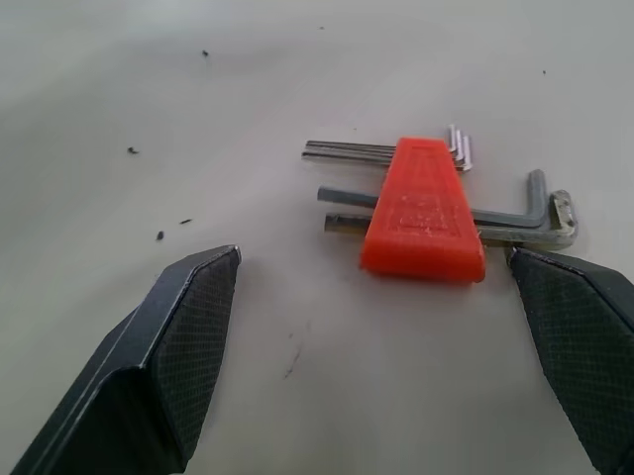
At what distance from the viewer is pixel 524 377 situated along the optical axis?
88 millimetres

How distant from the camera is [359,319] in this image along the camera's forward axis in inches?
3.87

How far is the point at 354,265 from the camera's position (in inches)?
4.25

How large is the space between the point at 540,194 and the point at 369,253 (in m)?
0.055

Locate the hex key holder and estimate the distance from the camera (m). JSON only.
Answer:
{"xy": [421, 210], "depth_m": 0.099}

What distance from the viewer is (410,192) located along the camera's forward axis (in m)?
0.102

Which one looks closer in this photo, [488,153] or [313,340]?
[313,340]

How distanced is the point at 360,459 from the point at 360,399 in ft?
0.040

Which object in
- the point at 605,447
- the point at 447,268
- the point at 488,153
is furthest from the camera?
the point at 488,153

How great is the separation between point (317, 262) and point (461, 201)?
0.041 meters

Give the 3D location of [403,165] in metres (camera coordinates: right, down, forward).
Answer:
(0.025, -0.020, 0.108)

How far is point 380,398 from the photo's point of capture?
8.8cm

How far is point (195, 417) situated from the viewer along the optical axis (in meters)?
0.071

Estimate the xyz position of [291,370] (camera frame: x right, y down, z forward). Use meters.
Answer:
(-0.005, 0.031, 0.091)

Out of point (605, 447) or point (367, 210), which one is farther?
point (367, 210)

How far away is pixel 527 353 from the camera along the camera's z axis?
90 mm

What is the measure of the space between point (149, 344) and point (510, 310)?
8.2cm

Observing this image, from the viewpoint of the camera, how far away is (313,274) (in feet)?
0.348
